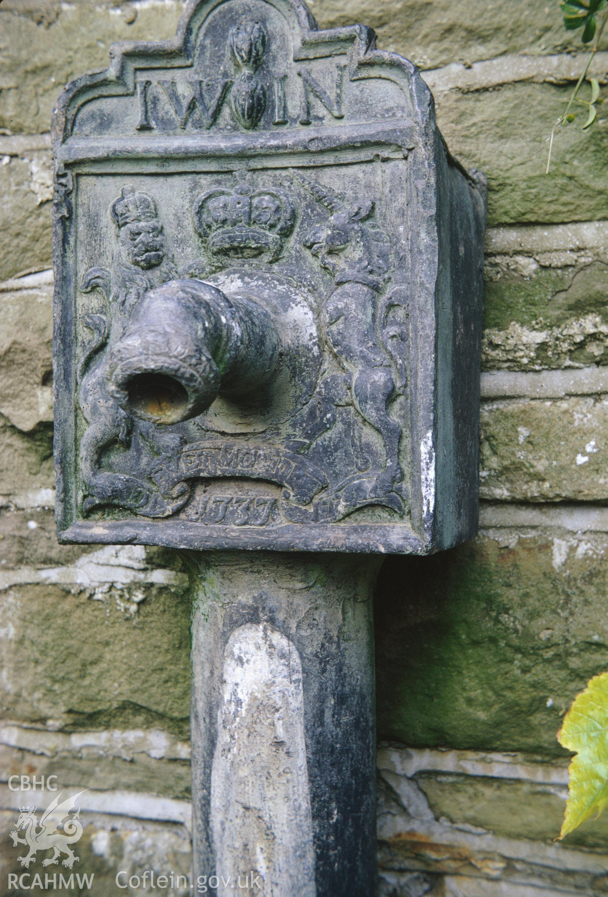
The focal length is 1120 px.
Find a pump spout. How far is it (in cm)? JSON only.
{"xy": [190, 353], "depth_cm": 85.9}
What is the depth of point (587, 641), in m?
1.133
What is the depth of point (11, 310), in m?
1.255
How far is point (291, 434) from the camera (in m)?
1.004
